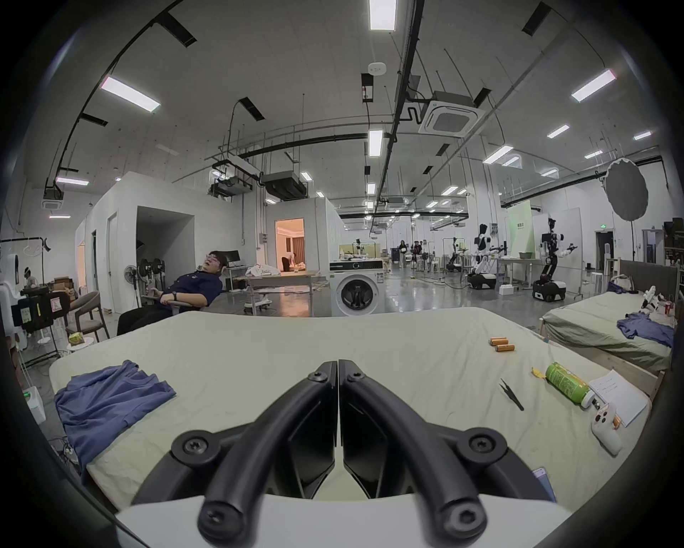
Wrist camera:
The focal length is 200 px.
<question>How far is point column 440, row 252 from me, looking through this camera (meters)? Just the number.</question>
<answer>7.825</answer>
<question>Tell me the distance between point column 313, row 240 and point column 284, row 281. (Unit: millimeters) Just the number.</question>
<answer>5165</answer>
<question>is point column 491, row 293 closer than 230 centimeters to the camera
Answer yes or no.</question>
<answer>no</answer>
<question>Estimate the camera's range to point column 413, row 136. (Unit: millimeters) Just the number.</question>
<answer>6095</answer>
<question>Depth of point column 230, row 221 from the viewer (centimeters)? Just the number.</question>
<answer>626.3</answer>
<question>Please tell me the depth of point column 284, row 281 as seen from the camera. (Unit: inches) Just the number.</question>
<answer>87.0</answer>
